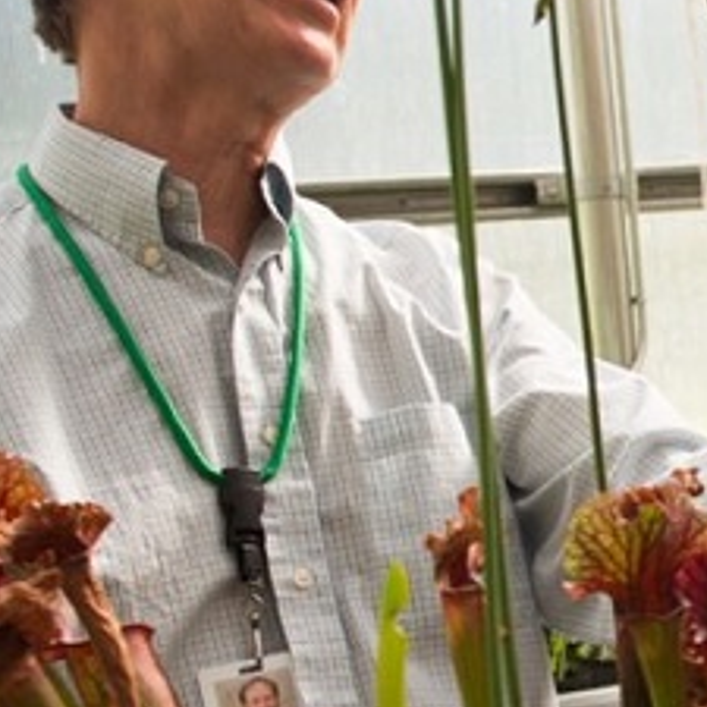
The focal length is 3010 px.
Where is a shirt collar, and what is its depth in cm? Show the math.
Pixel: (142, 190)
Edge pixels: (29, 164), (290, 221)
Apparent size = sqrt((290 - 29)^2 + (221 - 164)^2) = 267 px
Real size ≈ 15.3 cm
Distance = focal length * real size / apparent size = 3010 * 15.3 / 267 = 172.5 cm
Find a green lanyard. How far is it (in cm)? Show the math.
Pixel: (164, 403)
Edge pixels: (26, 171), (265, 611)
Apparent size = sqrt((265 - 26)^2 + (611 - 171)^2) = 501 px
Real size ≈ 27.4 cm
Distance = focal length * real size / apparent size = 3010 * 27.4 / 501 = 164.6 cm
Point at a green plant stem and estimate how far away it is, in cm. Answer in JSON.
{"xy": [501, 648], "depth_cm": 105.6}
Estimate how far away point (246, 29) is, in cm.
171.2
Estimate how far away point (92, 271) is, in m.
1.699
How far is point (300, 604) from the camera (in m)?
1.659
